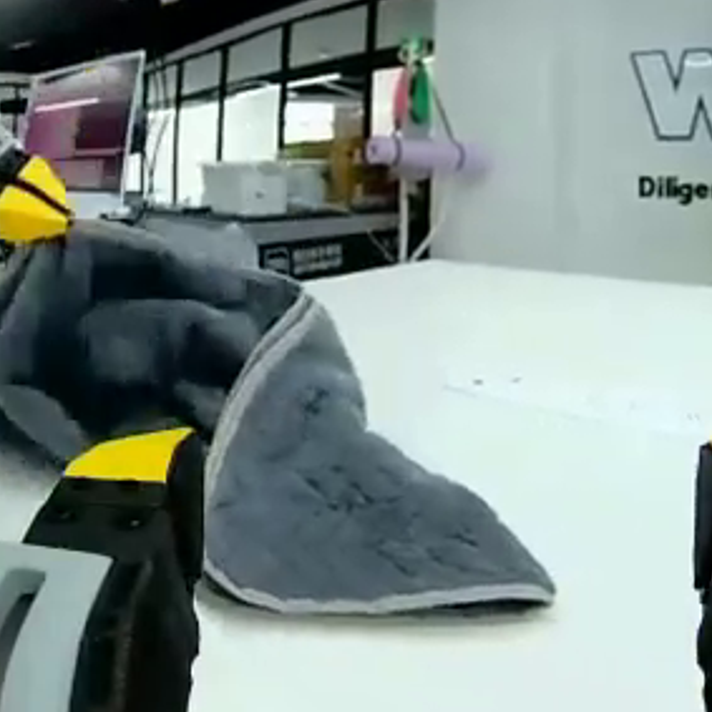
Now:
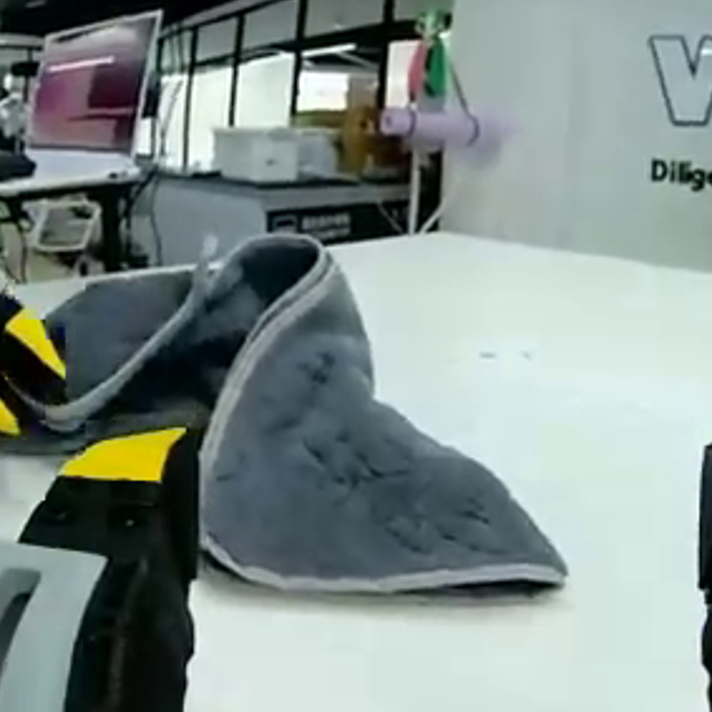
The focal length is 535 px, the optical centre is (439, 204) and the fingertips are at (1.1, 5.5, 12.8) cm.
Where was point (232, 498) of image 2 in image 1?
[230, 524]
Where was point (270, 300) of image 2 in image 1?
[264, 330]
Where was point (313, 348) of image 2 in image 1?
[305, 381]
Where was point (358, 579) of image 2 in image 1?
[353, 601]
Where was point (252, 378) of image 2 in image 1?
[248, 410]
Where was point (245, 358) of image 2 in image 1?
[241, 390]
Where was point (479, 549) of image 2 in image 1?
[468, 571]
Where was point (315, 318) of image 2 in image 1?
[306, 351]
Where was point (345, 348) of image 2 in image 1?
[336, 381]
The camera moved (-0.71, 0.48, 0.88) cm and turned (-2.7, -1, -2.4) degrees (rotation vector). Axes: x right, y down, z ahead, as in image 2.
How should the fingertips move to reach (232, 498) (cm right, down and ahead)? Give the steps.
Match in image 1: (230, 524)
Lens distortion: too large to triangulate
Depth ≈ 20.3 cm
Right of the camera ≈ -9.4 cm
Down from the camera ≈ 13.4 cm
Offset = (right, down, depth) - fingertips = (-9.4, 13.4, 20.3) - (1.1, 5.5, 12.8) = (-10.5, 7.9, 7.5) cm
Between the fingers? no
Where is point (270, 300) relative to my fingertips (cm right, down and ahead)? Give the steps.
Match in image 1: (264, 330)
Lens distortion: small
Corrected for the turn = (264, 330) rotated by (2.7, 1, 2.4) degrees = (271, 296)
Shift in y = 296 - 300 = -4 px, too small to triangulate
Depth ≈ 35.3 cm
Right of the camera ≈ -11.7 cm
Down from the camera ≈ 6.7 cm
Offset = (right, down, depth) - fingertips = (-11.7, 6.7, 35.3) - (1.1, 5.5, 12.8) = (-12.8, 1.2, 22.5) cm
Between the fingers? no
